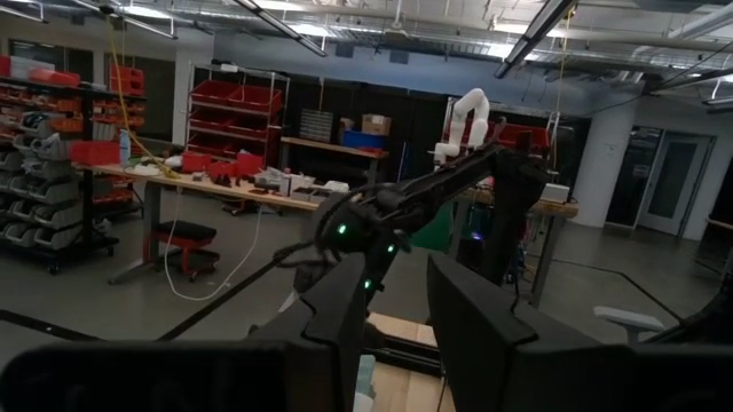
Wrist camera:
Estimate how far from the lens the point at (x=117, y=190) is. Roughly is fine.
~3.3 metres.

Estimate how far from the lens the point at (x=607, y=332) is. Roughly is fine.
~2.8 metres.

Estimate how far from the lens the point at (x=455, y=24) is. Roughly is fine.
~3.9 metres.

